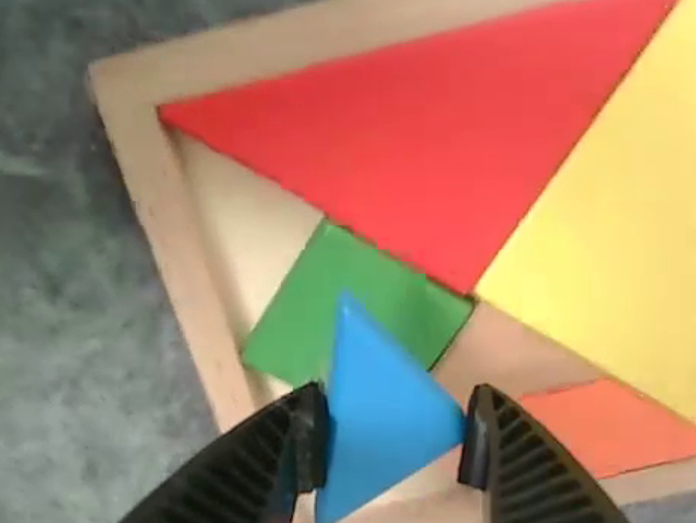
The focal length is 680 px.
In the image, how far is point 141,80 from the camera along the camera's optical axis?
0.123 meters

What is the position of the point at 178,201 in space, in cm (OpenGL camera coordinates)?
(-3.1, 1.1, -13.0)

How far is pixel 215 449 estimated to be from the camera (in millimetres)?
102

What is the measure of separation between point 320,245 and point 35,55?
0.062m

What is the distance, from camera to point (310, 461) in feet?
0.356

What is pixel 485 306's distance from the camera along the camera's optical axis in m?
0.135

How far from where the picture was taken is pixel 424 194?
0.127 m

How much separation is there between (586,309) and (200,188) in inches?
3.17

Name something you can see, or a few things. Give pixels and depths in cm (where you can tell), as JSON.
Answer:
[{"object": "yellow triangle", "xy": [634, 238], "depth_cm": 13.1}, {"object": "small blue triangle", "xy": [378, 411], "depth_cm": 11.4}, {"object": "square wooden tray", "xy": [138, 162], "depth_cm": 12.7}, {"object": "green square", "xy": [334, 290]}, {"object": "red triangle", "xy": [453, 147], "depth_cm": 12.5}]

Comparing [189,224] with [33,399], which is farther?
[33,399]

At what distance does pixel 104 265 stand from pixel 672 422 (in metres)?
0.126

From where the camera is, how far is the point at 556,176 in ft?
0.415

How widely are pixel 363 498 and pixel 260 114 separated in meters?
0.069

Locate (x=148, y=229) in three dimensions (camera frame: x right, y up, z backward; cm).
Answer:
(-3.7, 0.6, -13.1)

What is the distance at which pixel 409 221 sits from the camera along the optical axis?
129mm

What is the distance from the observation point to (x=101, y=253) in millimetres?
142

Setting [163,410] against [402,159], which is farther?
[163,410]

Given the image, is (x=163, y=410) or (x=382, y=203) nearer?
(x=382, y=203)
